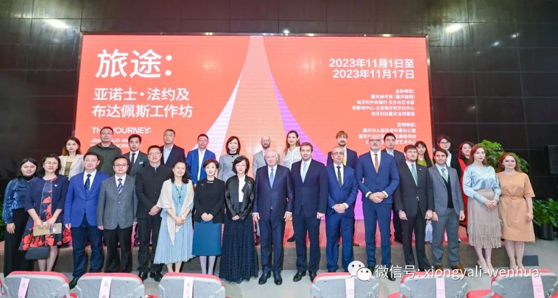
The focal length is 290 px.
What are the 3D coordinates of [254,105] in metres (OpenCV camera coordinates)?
(-0.40, -0.70, 4.70)

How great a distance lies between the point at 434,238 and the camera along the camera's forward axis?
3.09 m

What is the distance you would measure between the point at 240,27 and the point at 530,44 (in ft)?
16.9

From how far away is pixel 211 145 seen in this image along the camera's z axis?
4.61 m

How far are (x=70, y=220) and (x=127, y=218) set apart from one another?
56 cm

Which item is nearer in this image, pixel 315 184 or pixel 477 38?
pixel 315 184

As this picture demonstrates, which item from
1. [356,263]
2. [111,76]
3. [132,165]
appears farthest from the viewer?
[111,76]

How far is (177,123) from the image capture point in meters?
4.62

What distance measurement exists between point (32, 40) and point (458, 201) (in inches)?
267

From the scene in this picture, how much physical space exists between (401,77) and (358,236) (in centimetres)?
271

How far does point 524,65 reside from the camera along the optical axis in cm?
516

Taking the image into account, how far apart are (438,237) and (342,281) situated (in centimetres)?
195

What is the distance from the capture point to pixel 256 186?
9.70 feet

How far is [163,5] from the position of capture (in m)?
4.95

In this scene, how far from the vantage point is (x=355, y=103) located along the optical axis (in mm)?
4734

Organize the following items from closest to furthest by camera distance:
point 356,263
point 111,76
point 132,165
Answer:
point 356,263, point 132,165, point 111,76

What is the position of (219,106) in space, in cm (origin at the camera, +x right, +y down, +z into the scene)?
(-95, -68, 469)

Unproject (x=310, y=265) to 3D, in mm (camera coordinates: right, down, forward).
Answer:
(313, 1164, 2922)

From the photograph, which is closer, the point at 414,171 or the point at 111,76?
the point at 414,171

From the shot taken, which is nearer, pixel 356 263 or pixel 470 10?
pixel 356 263

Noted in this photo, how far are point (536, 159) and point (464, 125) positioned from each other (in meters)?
1.41

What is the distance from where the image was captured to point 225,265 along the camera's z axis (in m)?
2.85

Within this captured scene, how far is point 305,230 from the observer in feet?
9.77
